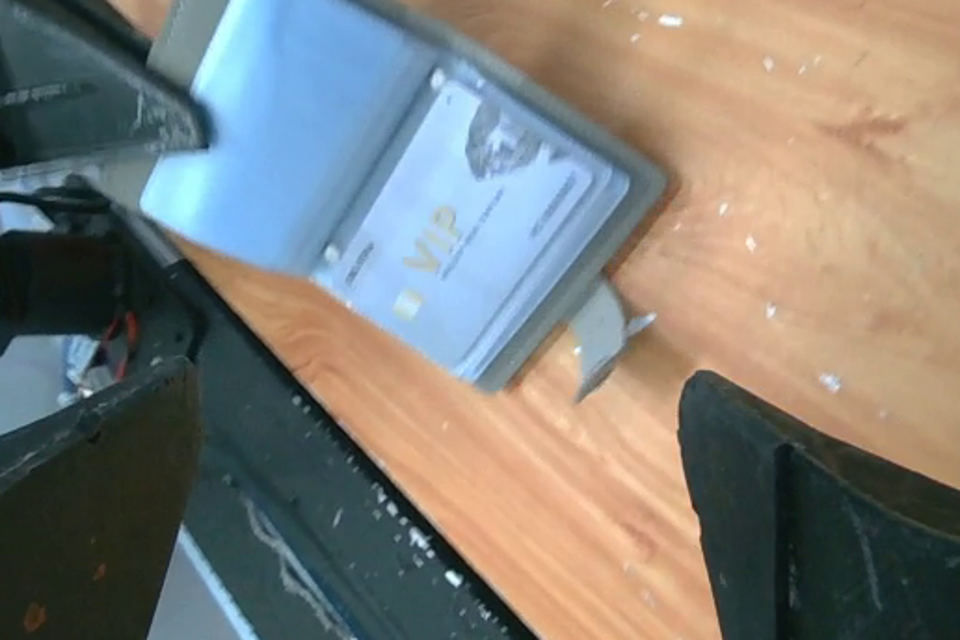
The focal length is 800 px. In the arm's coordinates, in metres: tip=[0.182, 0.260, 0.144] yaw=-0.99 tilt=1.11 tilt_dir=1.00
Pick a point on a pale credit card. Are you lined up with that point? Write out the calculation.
Pale credit card: pixel (486, 188)
Spot straight below the gripper: (724, 363)
Error right in the picture ~ -0.053 m
Error up in the picture ~ 0.055 m
Picture right, in the arm's axes = (cos(yaw), sin(yaw)) = (cos(-0.99), sin(-0.99)) = (0.549, -0.836)
Picture up, in the arm's axes = (-sin(yaw), cos(yaw)) = (0.836, 0.549)
Move = error right * picture right + error up * picture up = -0.053 * (0.549, -0.836) + 0.055 * (0.836, 0.549) = (0.017, 0.075) m
Goal = tip + move = (0.182, 0.260) + (0.017, 0.075) = (0.199, 0.335) m
Distance to move = sqrt(0.017**2 + 0.075**2) = 0.077 m
Lined up (within 0.02 m)? 0.077 >= 0.02, so no
